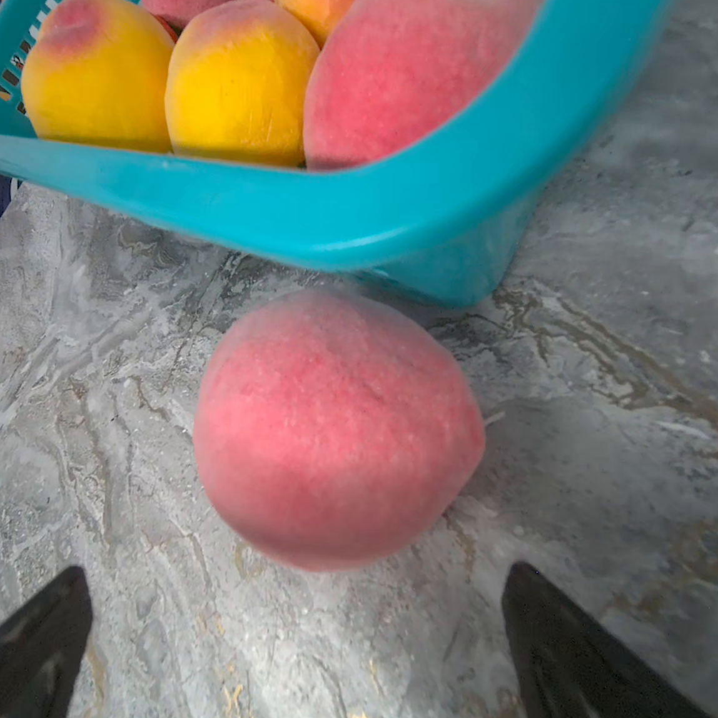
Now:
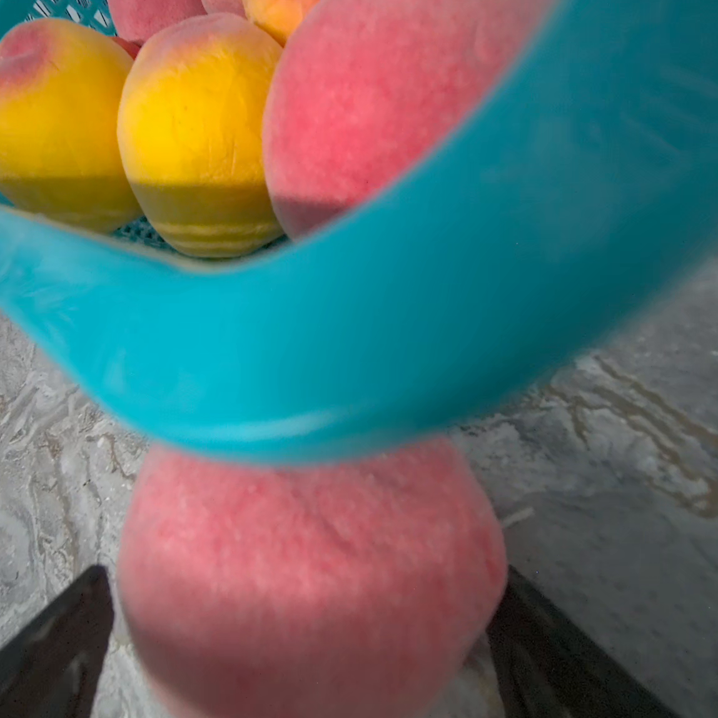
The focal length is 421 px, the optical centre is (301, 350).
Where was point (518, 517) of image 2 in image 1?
[493, 419]
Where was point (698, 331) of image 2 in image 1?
[634, 277]
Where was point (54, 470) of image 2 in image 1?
[80, 409]
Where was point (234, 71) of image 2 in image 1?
[273, 53]
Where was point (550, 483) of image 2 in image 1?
[519, 393]
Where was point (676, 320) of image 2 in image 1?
[619, 269]
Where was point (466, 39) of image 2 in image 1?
[472, 42]
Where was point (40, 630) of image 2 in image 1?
on the gripper
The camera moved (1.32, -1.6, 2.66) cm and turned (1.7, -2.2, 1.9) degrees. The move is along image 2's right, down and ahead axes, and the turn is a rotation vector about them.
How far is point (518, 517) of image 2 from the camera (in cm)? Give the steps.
In image 1: (493, 419)
Lens distortion: small, but non-square pixels can throw off triangulation
Estimated depth ≈ 10.2 cm
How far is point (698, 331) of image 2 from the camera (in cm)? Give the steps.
In image 1: (634, 277)
Lens distortion: small
Corrected for the turn = (634, 277) rotated by (-1.7, 2.2, -1.9) degrees = (657, 276)
Disparity in y = 276 − 331 = -55 px
Pixels from centre = 276 − 350 = -74 px
Depth = (focal length × move down − pixels from centre × move ahead) / disparity = (421 × (-1.6) − (-74) × 2.66) / (-55) = (-673.6 − (-196.84)) / (-55) = -476.76 / (-55) = 8.7 cm
